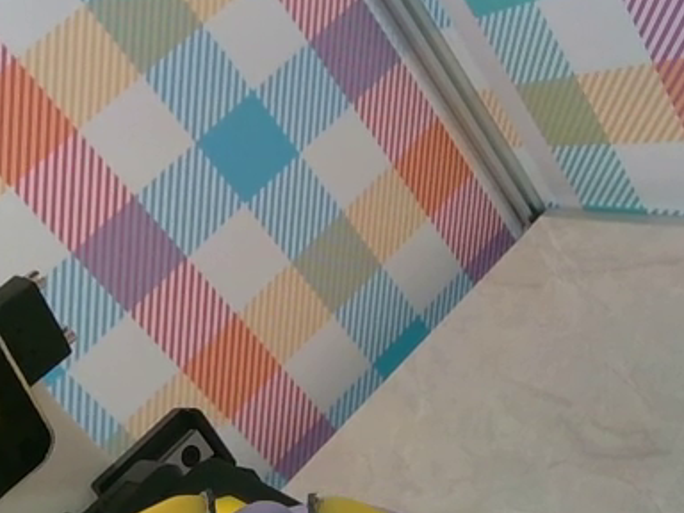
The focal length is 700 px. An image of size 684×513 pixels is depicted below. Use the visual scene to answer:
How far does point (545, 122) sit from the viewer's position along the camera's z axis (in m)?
0.82

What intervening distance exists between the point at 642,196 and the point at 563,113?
0.405 feet

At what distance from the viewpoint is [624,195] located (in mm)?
815

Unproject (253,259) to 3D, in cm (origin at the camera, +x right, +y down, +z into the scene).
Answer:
(-10.0, 0.3, 78.1)

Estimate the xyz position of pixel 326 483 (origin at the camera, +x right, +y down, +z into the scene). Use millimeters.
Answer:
(-16, 235, 723)

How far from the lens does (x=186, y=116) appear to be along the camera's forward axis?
0.73m

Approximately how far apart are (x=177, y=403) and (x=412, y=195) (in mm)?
377

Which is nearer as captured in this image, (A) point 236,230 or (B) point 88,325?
(B) point 88,325

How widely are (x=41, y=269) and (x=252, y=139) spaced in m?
0.26

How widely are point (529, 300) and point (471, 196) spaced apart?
0.19m

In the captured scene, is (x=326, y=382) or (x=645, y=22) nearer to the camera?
(x=645, y=22)

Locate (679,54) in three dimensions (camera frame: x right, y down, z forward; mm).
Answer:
(285, -172, 638)

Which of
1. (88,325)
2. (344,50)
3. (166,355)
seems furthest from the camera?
(344,50)

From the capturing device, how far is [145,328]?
725mm

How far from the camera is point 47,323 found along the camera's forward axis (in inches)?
6.10

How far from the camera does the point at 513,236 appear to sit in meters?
0.96

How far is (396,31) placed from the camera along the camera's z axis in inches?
32.89

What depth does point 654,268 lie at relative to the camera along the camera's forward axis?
70.9 cm

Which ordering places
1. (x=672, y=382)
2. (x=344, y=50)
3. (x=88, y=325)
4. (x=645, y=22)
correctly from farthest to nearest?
(x=344, y=50), (x=88, y=325), (x=645, y=22), (x=672, y=382)

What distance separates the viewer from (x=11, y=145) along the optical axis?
0.65 m

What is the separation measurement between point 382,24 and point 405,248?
0.875 ft

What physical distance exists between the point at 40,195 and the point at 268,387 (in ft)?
1.09
